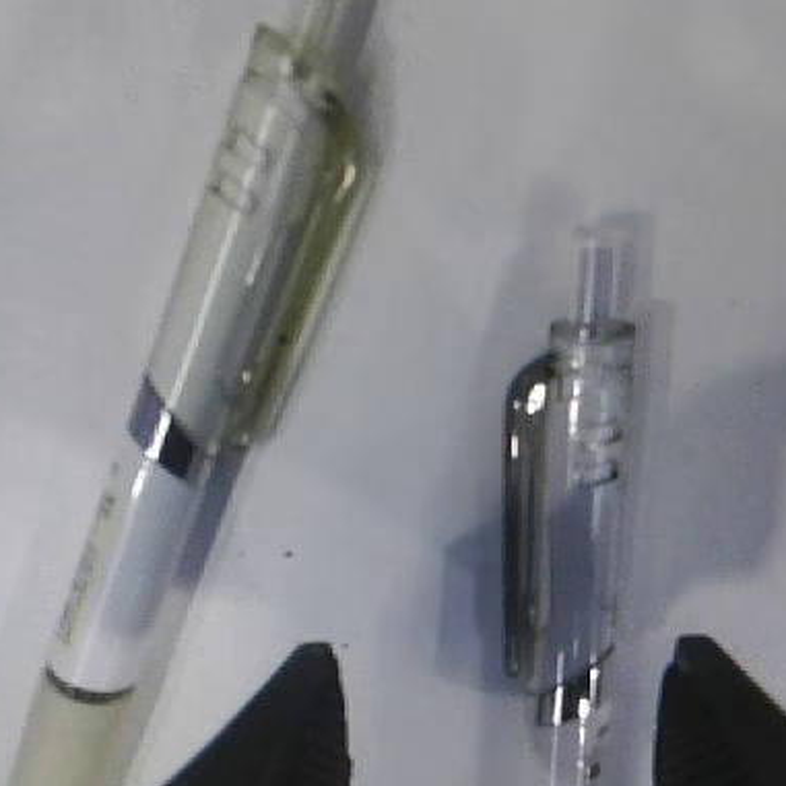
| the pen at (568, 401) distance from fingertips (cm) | 3 |
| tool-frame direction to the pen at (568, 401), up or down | up |
